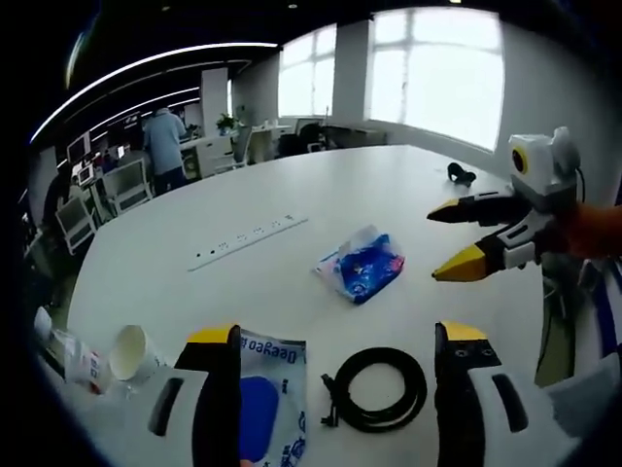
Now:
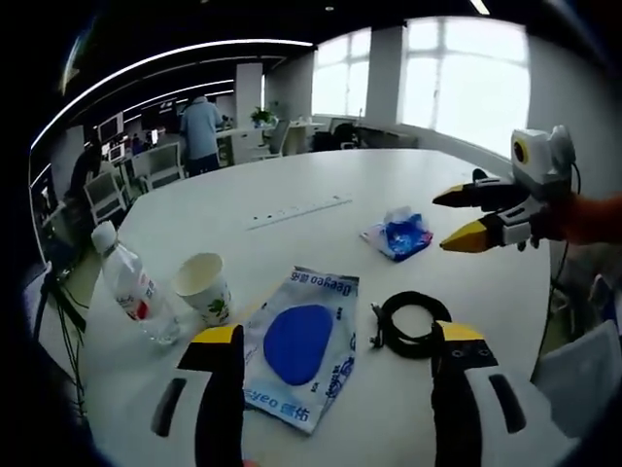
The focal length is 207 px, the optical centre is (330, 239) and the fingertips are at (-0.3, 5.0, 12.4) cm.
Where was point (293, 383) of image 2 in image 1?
[245, 458]
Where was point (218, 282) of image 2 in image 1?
[147, 361]
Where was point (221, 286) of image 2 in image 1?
[150, 365]
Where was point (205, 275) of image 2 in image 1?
[134, 356]
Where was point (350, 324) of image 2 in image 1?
[298, 400]
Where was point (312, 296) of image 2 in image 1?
[252, 365]
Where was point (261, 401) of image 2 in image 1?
out of view
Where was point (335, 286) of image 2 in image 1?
[278, 353]
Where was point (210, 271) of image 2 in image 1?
[137, 352]
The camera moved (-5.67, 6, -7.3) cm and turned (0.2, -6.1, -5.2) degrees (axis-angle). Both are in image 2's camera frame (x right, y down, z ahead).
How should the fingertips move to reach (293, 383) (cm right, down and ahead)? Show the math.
Same point in image 1: (245, 458)
Lens distortion: too large to triangulate
Estimated depth: about 17.7 cm
Right of the camera: about -3.8 cm
Down from the camera: about 15.2 cm
Offset = (right, down, depth) - fingertips = (-3.8, 15.2, 17.7) - (-0.3, 5.0, 12.4) = (-3.5, 10.2, 5.3) cm
Between the fingers? no
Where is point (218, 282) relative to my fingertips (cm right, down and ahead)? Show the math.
Same point in image 1: (147, 361)
Lens distortion: too large to triangulate
Estimated depth: about 20.3 cm
Right of the camera: about -12.5 cm
Down from the camera: about 4.8 cm
Offset = (right, down, depth) - fingertips = (-12.5, 4.8, 20.3) - (-0.3, 5.0, 12.4) = (-12.2, -0.2, 7.9) cm
Between the fingers? no
